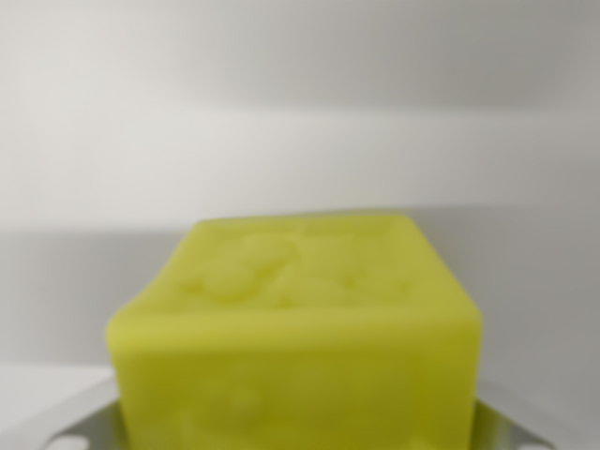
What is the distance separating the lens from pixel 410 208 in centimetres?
11.5

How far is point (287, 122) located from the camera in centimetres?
11.0

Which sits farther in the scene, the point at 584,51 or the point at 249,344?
the point at 584,51

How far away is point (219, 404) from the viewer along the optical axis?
0.07m

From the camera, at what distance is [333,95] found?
10.8cm

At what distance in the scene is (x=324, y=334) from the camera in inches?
2.68

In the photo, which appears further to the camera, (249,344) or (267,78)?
(267,78)

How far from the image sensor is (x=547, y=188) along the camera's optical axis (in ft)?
0.37

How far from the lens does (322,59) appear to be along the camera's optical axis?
0.347ft

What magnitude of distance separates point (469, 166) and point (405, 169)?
0.049ft

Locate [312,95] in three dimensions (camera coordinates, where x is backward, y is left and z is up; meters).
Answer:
(-0.108, -0.001, 0.030)

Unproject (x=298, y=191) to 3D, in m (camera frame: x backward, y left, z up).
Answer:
(-0.114, 0.002, 0.008)

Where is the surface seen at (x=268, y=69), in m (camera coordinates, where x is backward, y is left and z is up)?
(-0.106, 0.009, 0.035)

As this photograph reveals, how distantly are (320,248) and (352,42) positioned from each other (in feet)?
0.16

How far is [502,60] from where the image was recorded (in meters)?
0.11

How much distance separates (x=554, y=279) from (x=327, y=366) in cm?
7.8

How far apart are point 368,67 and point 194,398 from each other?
7.7cm

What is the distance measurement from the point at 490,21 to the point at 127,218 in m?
0.10

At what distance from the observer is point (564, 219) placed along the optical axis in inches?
4.56

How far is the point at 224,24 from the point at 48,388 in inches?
4.16

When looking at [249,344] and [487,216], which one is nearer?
[249,344]
